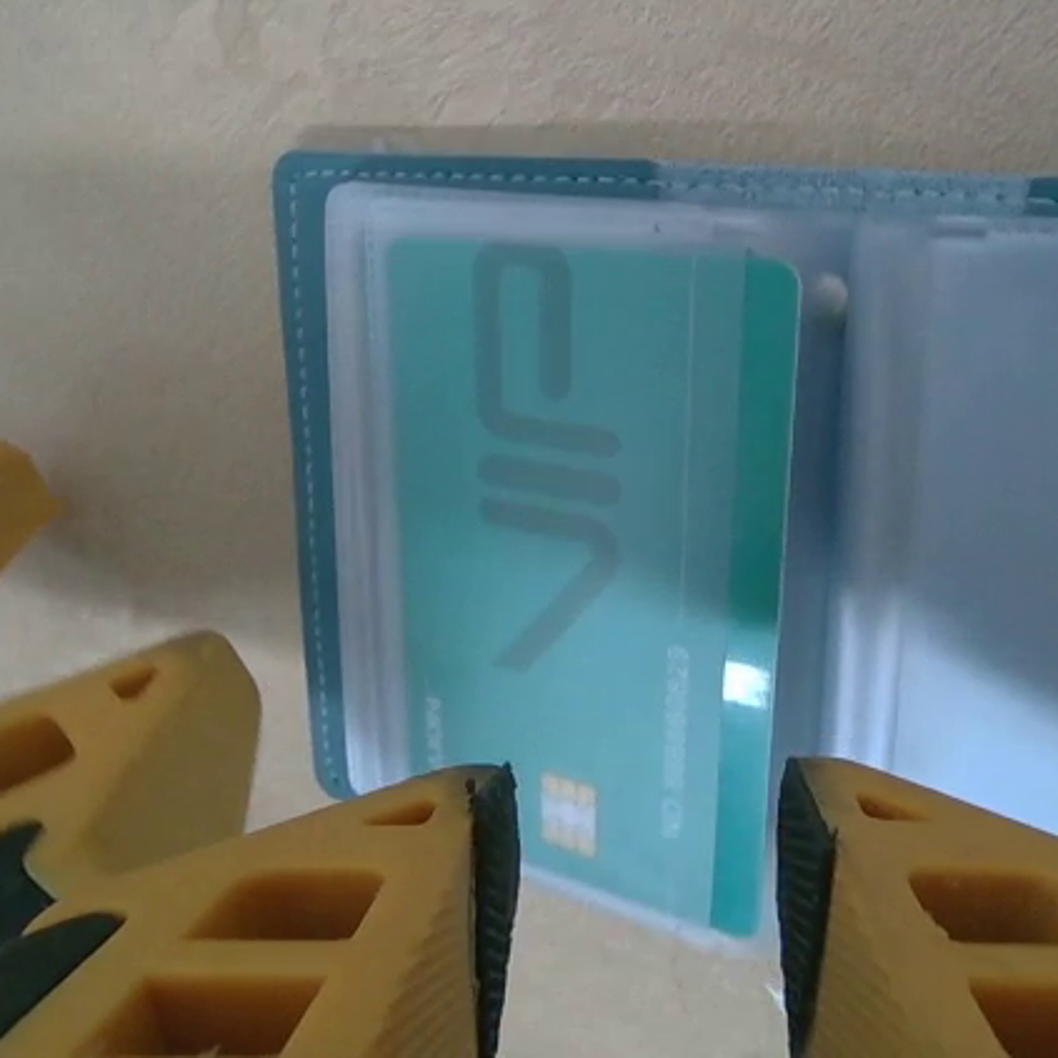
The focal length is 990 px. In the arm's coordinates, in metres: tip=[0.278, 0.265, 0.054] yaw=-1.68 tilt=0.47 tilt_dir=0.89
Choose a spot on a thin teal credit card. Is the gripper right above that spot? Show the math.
Thin teal credit card: pixel (589, 396)
Going straight down, the gripper lands at: (740, 686)
Gap right in the picture: about -0.019 m
Gap up in the picture: about 0.034 m
Picture right, in the arm's axes = (cos(yaw), sin(yaw)) = (cos(-1.68), sin(-1.68)) = (-0.109, -0.994)
Picture up, in the arm's axes = (-sin(yaw), cos(yaw)) = (0.994, -0.109)
Move = gap right * picture right + gap up * picture up = -0.019 * (-0.109, -0.994) + 0.034 * (0.994, -0.109) = (0.036, 0.015) m
New position = tip + move = (0.278, 0.265) + (0.036, 0.015) = (0.314, 0.280) m
Length of the move = sqrt(0.036^2 + 0.015^2) = 0.039 m
Lined up (within 0.02 m)? 0.039 >= 0.02, so no
